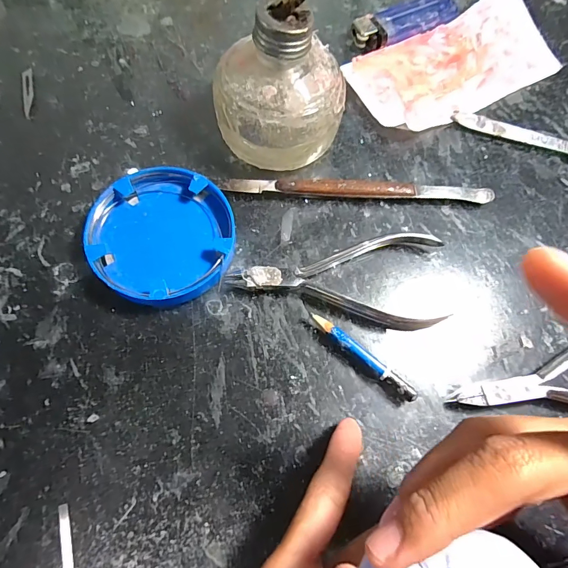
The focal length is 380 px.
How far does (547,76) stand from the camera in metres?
0.271

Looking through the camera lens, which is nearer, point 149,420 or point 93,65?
point 149,420

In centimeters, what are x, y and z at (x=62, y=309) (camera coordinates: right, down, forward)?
(-12.2, 1.4, 20.9)

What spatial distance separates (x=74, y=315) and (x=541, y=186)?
0.296 meters

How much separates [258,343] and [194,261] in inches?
2.35

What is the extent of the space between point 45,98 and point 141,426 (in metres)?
0.225

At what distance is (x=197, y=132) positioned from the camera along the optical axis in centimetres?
25.1

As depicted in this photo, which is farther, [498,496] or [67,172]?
[67,172]

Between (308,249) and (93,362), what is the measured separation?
0.134m

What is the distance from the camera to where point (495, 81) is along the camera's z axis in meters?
0.268

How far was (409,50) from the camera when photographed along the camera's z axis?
0.276m

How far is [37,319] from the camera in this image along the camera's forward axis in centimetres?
20.7

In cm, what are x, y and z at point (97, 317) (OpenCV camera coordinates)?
(-10.2, 1.8, 20.8)

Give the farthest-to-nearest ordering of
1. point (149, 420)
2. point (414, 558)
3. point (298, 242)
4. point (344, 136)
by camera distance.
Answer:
1. point (344, 136)
2. point (298, 242)
3. point (149, 420)
4. point (414, 558)

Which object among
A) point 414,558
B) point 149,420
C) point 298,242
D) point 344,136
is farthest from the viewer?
point 344,136

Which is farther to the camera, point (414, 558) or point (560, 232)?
point (560, 232)

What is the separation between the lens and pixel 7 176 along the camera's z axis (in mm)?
234

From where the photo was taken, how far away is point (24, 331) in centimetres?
20.4

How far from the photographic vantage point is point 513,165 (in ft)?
0.827

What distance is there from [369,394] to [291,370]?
0.143 ft

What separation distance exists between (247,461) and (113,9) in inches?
12.79

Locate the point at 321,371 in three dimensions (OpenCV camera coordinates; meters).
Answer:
(0.020, 0.047, 0.206)

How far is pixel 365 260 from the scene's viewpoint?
22.6cm
